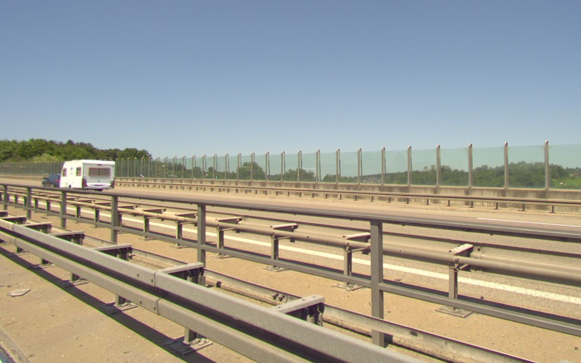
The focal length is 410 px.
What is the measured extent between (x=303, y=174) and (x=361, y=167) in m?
5.93

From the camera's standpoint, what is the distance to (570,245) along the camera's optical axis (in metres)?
9.18

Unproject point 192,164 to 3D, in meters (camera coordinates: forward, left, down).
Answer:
(44.02, 10.30, -1.80)

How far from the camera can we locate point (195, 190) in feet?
143

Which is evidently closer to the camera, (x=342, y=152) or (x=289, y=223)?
(x=289, y=223)

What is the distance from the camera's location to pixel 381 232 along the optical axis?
11.2 meters

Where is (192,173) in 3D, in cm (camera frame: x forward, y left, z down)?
(4392, 1027, -86)

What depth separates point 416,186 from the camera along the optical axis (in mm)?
25151

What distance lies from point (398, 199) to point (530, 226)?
12667 mm

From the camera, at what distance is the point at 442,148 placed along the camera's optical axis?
24.1m

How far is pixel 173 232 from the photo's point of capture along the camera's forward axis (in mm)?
10733

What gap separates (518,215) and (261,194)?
70.7ft

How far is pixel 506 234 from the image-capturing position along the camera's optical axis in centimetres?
1124

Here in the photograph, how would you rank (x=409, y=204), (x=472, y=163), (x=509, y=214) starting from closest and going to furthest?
(x=509, y=214) < (x=472, y=163) < (x=409, y=204)

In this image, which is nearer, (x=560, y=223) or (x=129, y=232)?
(x=129, y=232)

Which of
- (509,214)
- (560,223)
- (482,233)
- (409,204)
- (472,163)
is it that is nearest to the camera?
(482,233)

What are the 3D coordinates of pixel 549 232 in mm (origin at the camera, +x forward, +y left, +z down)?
(11535, -7652, 1488)

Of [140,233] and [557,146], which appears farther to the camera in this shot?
[557,146]

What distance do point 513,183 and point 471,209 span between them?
2738 mm

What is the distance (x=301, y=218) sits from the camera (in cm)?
1535

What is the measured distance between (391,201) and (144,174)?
1426 inches

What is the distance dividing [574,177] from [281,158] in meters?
21.4

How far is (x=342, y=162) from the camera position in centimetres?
2995
